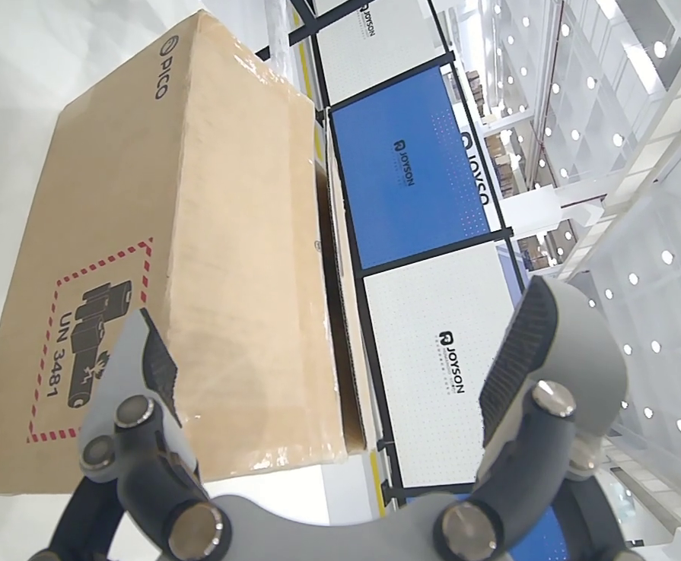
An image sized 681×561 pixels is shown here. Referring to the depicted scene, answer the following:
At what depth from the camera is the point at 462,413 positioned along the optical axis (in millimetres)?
2281

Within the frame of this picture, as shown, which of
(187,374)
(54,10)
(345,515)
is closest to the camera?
(187,374)

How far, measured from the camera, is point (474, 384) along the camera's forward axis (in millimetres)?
2285

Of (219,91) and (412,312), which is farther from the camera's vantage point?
(412,312)

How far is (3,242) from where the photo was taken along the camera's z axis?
10.34 inches

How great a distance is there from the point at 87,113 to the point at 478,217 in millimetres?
2454

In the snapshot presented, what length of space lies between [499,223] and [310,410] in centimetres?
244.0

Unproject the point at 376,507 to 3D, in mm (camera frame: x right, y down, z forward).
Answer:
(203, 1369, 2215)

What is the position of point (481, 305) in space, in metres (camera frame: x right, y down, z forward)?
(0.890, 0.193, 2.359)

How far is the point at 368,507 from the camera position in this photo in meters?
2.119

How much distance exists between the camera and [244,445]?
193 millimetres

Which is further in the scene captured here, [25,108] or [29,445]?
[25,108]

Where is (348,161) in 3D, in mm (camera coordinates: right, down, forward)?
(39, -905, 2914)

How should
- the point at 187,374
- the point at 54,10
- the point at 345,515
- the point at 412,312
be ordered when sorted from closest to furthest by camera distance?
the point at 187,374 < the point at 54,10 < the point at 345,515 < the point at 412,312

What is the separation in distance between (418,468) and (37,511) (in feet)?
7.930

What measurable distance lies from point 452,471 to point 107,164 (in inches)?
98.06

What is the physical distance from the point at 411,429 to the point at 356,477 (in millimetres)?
492

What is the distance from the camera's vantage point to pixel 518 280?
230.0 cm

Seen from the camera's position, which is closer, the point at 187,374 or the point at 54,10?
the point at 187,374

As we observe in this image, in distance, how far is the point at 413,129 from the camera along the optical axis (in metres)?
2.725

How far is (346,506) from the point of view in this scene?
189.6cm

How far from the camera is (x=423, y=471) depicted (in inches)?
90.72

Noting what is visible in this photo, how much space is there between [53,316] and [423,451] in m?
2.461
